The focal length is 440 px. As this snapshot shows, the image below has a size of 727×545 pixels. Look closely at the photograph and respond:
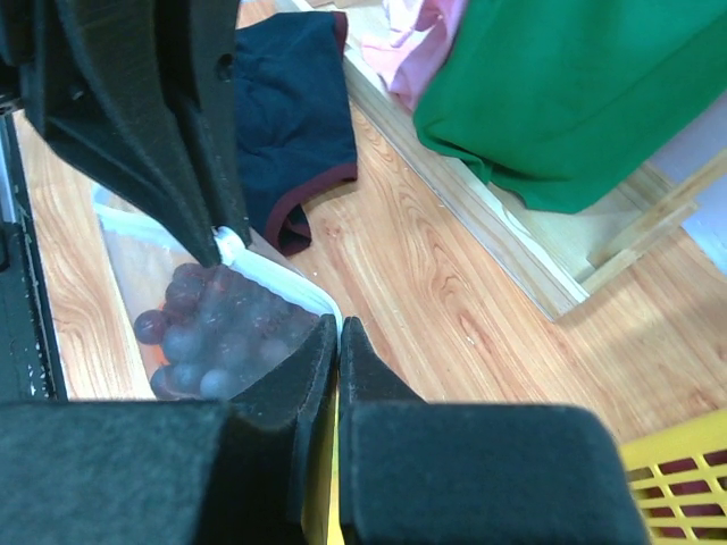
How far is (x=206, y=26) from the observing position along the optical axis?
0.126 m

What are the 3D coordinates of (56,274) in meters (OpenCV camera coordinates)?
(-0.284, 0.004, 0.409)

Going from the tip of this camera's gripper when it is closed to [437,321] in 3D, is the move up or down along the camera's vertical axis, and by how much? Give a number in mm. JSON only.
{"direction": "down", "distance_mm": 33}

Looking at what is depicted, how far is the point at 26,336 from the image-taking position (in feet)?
1.243

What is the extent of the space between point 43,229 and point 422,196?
1.301ft

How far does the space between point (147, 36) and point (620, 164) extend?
508mm

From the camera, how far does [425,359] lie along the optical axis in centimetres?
42.7

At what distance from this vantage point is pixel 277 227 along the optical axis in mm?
436

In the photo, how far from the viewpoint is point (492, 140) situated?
463mm

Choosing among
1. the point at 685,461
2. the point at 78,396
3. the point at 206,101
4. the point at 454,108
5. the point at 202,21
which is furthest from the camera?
the point at 454,108

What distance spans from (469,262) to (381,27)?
400 millimetres

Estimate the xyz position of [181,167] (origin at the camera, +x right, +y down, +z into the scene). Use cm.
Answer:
(-6.1, -3.5, 15.0)

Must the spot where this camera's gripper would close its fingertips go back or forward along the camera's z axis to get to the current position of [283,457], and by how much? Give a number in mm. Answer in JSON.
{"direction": "back", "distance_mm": 102}

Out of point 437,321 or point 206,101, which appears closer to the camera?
point 206,101

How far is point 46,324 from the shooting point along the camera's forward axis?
38.8 cm

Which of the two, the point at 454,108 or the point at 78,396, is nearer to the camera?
the point at 78,396

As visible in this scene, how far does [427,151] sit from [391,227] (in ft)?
0.316

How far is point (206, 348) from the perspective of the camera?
191 millimetres

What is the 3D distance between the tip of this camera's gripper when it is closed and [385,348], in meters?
0.284

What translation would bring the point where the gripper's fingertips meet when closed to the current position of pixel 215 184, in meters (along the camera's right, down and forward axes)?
(-0.049, -0.052, 0.019)

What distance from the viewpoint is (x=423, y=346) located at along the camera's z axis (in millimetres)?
432

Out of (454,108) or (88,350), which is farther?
(454,108)

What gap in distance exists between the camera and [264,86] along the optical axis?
517 millimetres

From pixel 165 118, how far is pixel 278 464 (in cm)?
12.3

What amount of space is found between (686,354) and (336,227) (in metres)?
0.404

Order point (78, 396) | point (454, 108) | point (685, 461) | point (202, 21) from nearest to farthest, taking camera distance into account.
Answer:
point (202, 21)
point (685, 461)
point (78, 396)
point (454, 108)

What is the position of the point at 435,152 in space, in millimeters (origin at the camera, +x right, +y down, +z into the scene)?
(84, -130, 489)
